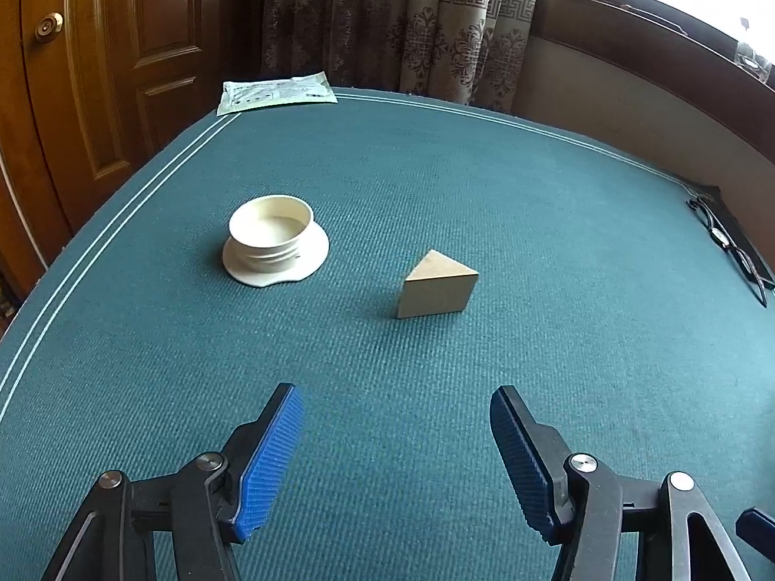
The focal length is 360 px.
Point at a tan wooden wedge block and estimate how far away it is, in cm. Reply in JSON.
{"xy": [436, 288], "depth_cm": 17.4}
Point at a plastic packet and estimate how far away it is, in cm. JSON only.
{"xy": [276, 93], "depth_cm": 38.1}
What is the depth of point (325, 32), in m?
0.625
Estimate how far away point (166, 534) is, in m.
0.099
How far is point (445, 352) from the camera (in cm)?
17.6
